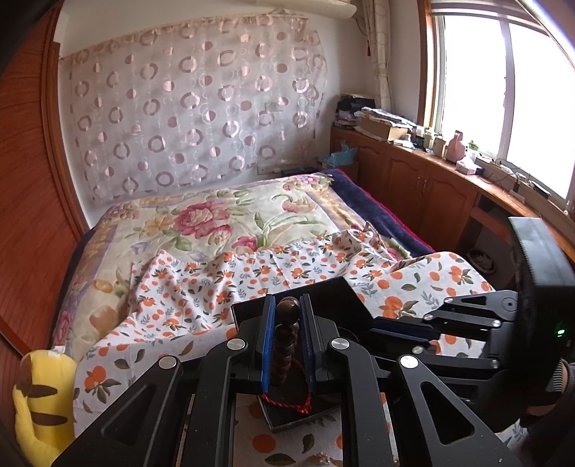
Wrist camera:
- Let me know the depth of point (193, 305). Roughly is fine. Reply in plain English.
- The z-distance from the camera to point (193, 305) is 55 centimeters.
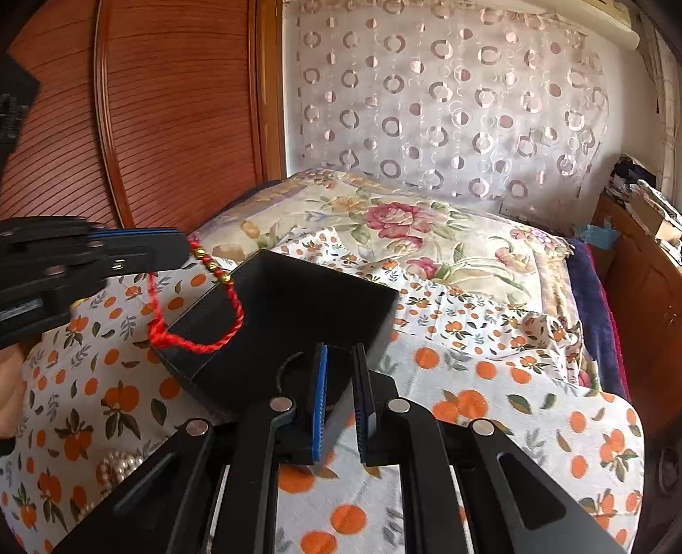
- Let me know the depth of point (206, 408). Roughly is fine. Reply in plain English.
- The z-distance from the camera to point (206, 408) is 16 centimeters.
